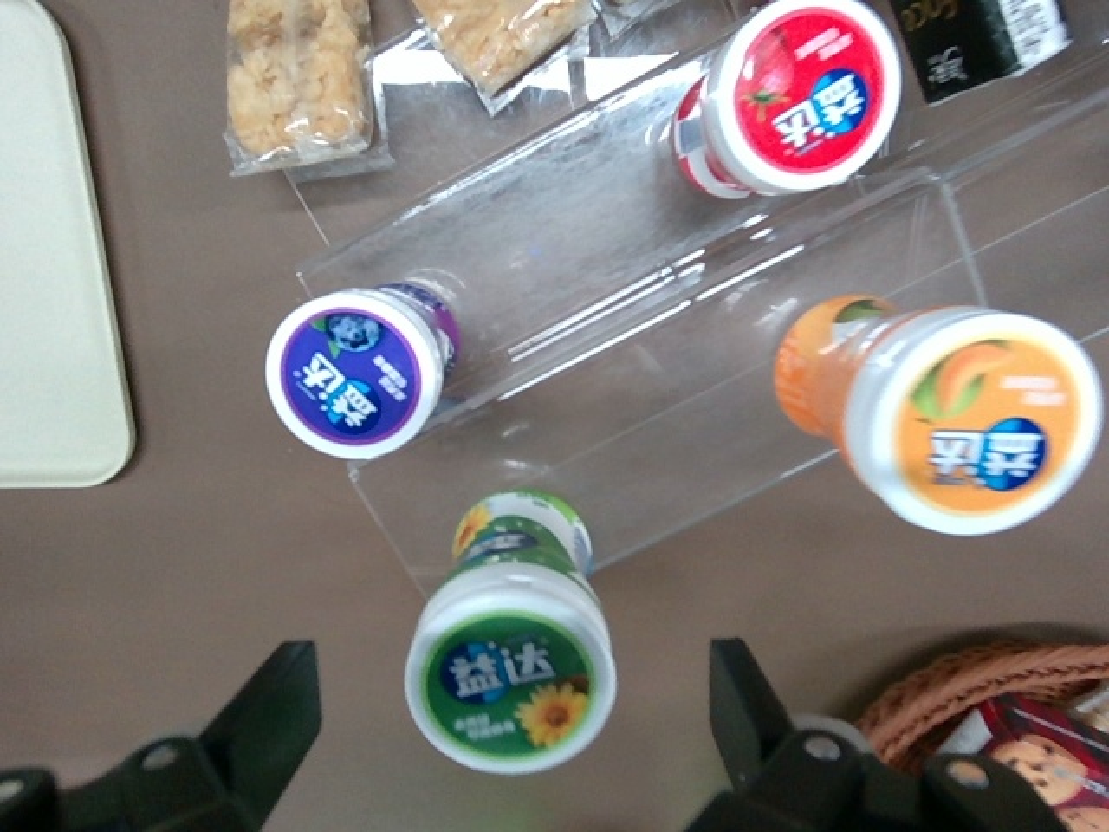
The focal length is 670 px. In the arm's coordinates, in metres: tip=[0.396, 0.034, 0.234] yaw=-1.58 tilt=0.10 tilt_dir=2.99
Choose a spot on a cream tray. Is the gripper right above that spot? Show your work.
Cream tray: pixel (52, 259)
Going straight down, the gripper lands at: (524, 620)
Offset right in the picture ≈ -0.276 m
Offset up in the picture ≈ 0.096 m
Picture right, in the arm's axes = (cos(yaw), sin(yaw)) = (cos(-1.58), sin(-1.58)) = (-0.009, -1.000)
Picture up, in the arm's axes = (-sin(yaw), cos(yaw)) = (1.000, -0.009)
Move = offset right * picture right + offset up * picture up = -0.276 * (-0.009, -1.000) + 0.096 * (1.000, -0.009) = (0.098, 0.275) m
Target = tip + move = (0.396, 0.034) + (0.098, 0.275) = (0.494, 0.309) m
Length of the move = sqrt(0.098^2 + 0.275^2) = 0.292 m
Lined up (within 0.02 m)? 0.292 >= 0.02, so no
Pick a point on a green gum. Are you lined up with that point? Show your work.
Green gum: pixel (510, 666)
Going straight down, the gripper lands at: (524, 620)
Offset right in the picture ≈ -0.004 m
Offset up in the picture ≈ -0.013 m
Picture right, in the arm's axes = (cos(yaw), sin(yaw)) = (cos(-1.58), sin(-1.58)) = (-0.009, -1.000)
Picture up, in the arm's axes = (-sin(yaw), cos(yaw)) = (1.000, -0.009)
Move = offset right * picture right + offset up * picture up = -0.004 * (-0.009, -1.000) + (-0.013) * (1.000, -0.009) = (-0.013, 0.004) m
Target = tip + move = (0.396, 0.034) + (-0.013, 0.004) = (0.383, 0.038) m
Length of the move = sqrt((-0.013)^2 + 0.004^2) = 0.014 m
Lined up (within 0.02 m)? 0.014 < 0.02, so yes
